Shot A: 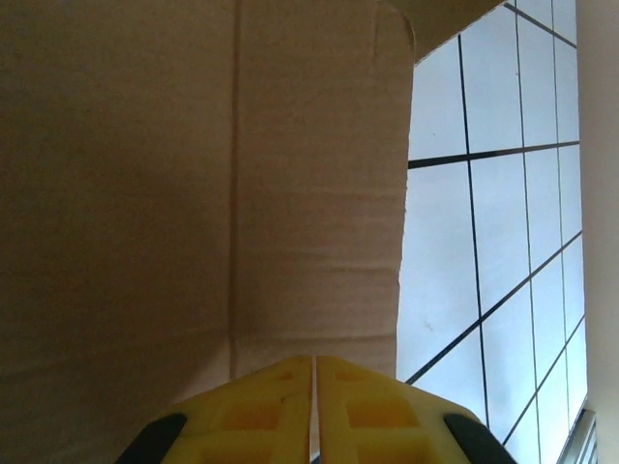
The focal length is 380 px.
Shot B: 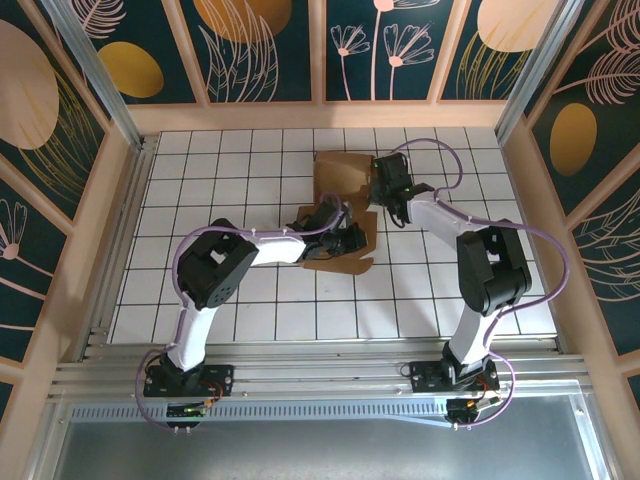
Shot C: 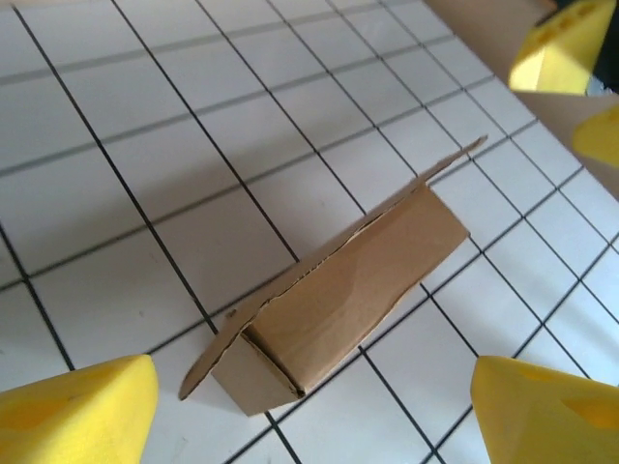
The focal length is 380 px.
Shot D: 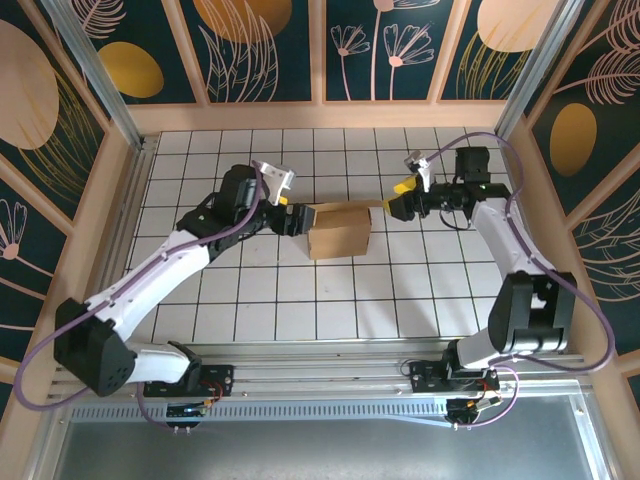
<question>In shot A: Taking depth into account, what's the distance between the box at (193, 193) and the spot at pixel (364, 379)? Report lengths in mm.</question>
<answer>61mm</answer>
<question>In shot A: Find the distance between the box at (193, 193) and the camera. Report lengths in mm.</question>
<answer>98mm</answer>
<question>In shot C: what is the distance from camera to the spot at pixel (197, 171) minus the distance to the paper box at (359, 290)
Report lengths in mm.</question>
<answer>184mm</answer>
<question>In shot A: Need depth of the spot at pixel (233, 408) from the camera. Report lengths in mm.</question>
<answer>70mm</answer>
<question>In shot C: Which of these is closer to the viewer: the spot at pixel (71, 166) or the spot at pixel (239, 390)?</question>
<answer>The spot at pixel (239, 390)</answer>
